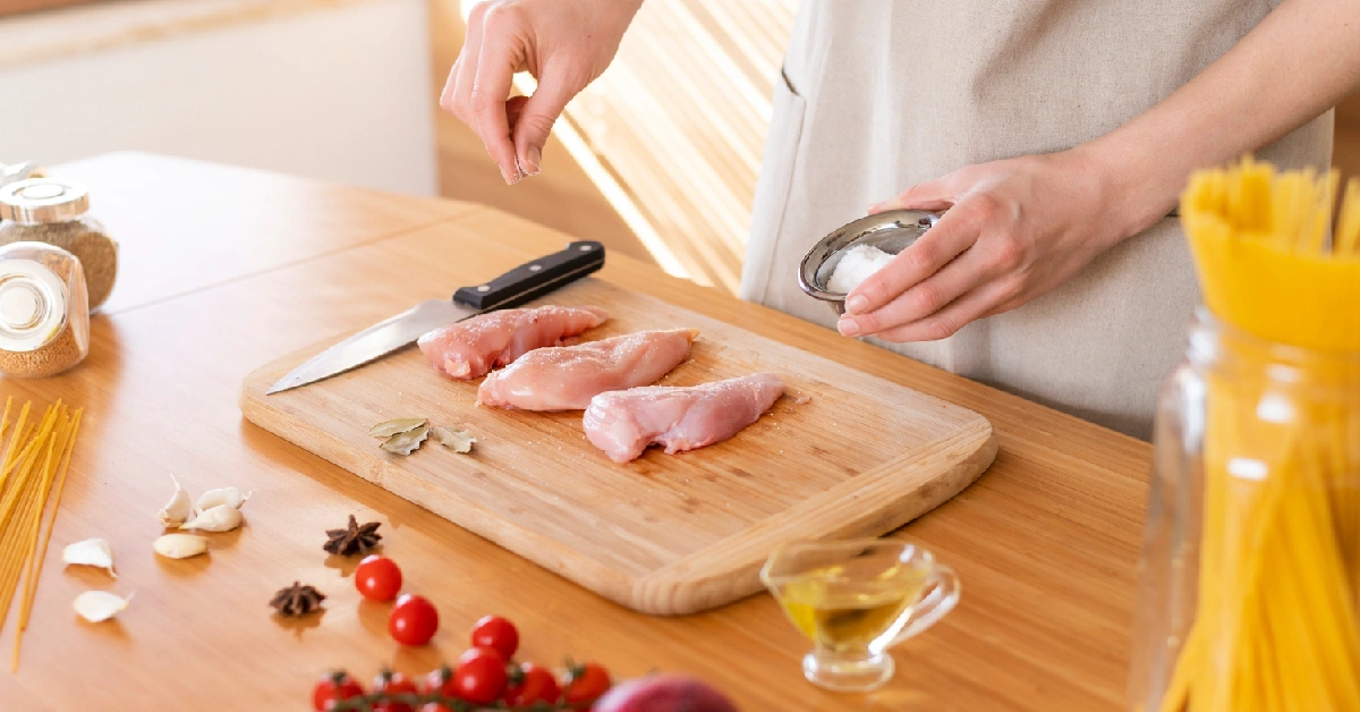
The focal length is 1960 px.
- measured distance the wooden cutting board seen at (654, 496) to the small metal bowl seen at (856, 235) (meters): 0.21
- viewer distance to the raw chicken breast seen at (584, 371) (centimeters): 108
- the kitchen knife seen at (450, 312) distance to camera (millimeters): 1178
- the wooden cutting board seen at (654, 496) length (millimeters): 380
